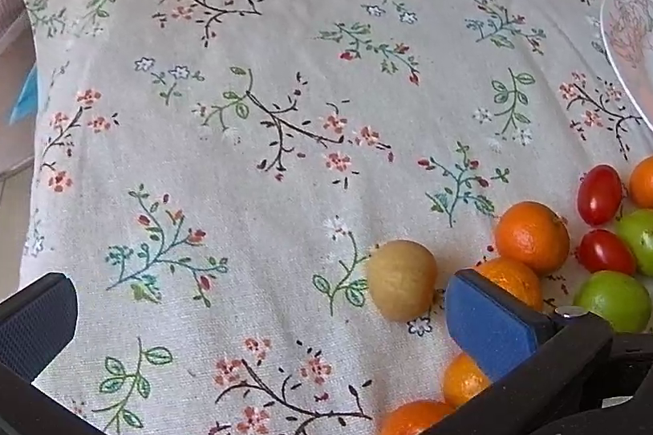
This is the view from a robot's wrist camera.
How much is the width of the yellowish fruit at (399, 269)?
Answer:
2.5 cm.
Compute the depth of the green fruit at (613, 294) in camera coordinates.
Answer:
19.5 cm.
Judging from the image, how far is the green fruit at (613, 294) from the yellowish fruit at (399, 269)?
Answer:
8.7 cm.
